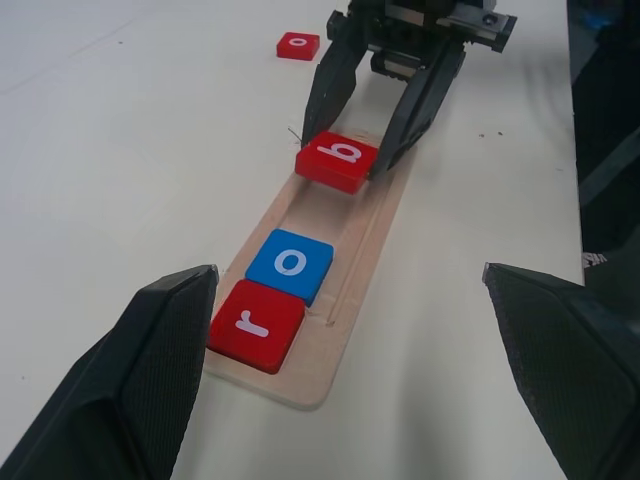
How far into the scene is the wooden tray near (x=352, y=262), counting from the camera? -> 17.7 cm
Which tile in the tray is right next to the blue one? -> The red tile marked r
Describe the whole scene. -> A light wooden tray lies on a white surface with a red and a blue letter tile in it, while a dark gripper at the top holds another red tile over the tray. One more red tile sits farther back on the surface. Two dark gripper fingers show at the lower left and right edges.
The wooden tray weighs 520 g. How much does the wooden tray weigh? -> 520 g
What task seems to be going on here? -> A gripper seems to be placing lettered tiles into a tray, perhaps to spell a word.
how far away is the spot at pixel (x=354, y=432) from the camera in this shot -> 13.7 cm
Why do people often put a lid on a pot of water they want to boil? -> The lid traps heat, so the water boils sooner.
